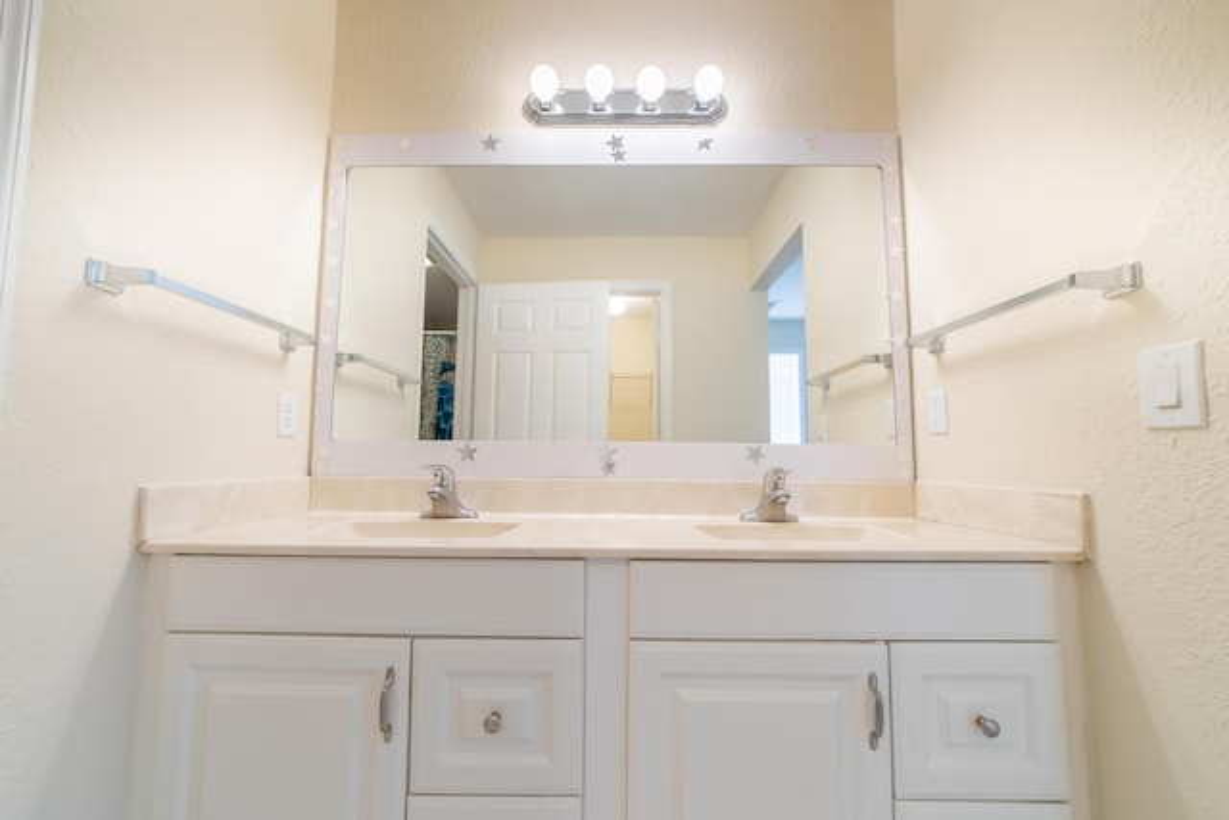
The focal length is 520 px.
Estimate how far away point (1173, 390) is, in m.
0.691
